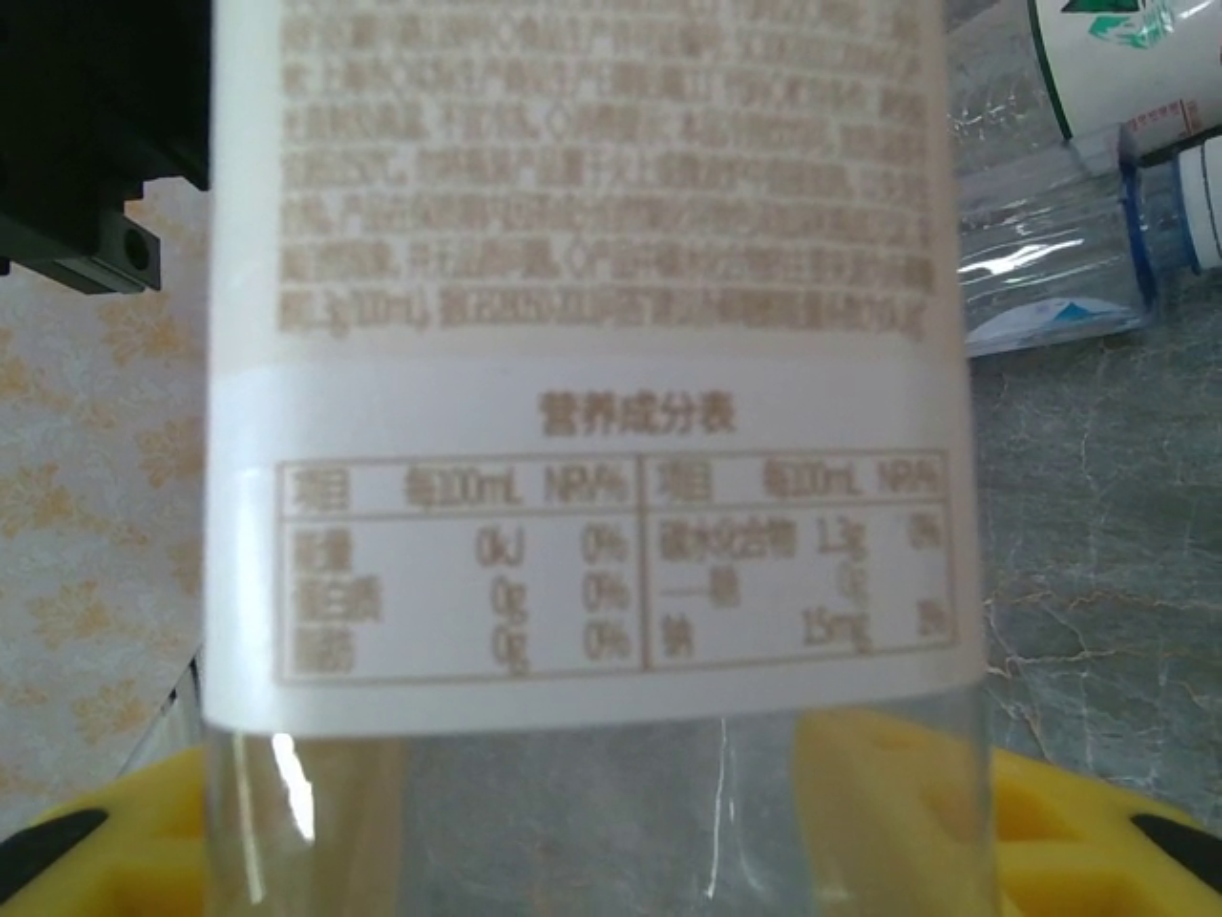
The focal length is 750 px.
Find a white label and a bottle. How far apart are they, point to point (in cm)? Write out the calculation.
White label: pixel (1135, 62), depth ≈ 19.8 cm
Bottle: pixel (596, 593), depth ≈ 5.3 cm
Offset in the image plane ≈ 18.1 cm
Depth offset = 19.8 - 5.3 = 14.5 cm
Total distance = √(offset in the image plane² + depth offset²) = √(18.1² + 14.5²) = 23.2 cm
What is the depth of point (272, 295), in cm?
5.4
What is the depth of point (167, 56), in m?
0.107
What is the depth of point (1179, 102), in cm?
19.9
